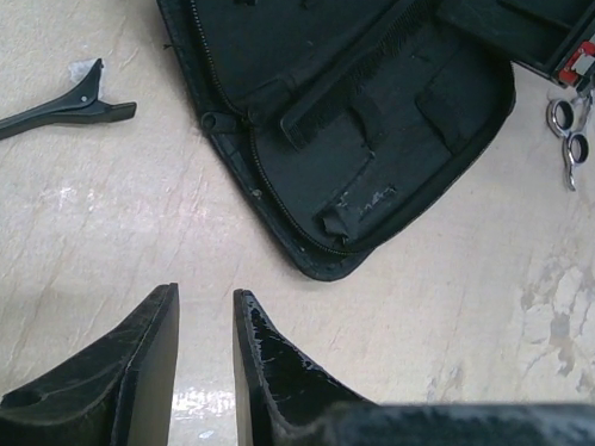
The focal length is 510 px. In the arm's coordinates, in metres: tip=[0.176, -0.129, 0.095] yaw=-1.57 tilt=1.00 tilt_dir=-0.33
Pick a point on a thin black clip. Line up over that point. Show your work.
Thin black clip: at (78, 109)
Where the gripper would land: (121, 284)
Offset right in the image ≈ -0.024 m
Offset up in the image ≈ 0.072 m
Image right, in the arm's axes = (cos(yaw), sin(yaw)) = (cos(-1.57), sin(-1.57)) = (0.001, -1.000)
Image up, in the arm's axes = (-sin(yaw), cos(yaw)) = (1.000, 0.001)
Move = offset right · image right + offset up · image up = -0.024 · (0.001, -1.000) + 0.072 · (1.000, 0.001) = (0.072, 0.024) m
New position = tip + move = (0.176, -0.129) + (0.072, 0.024) = (0.248, -0.105) m
Length of the move = √(0.072² + 0.024²) = 0.076 m
Lined up before the move (within 0.02 m)? 0.076 ≥ 0.02, so no
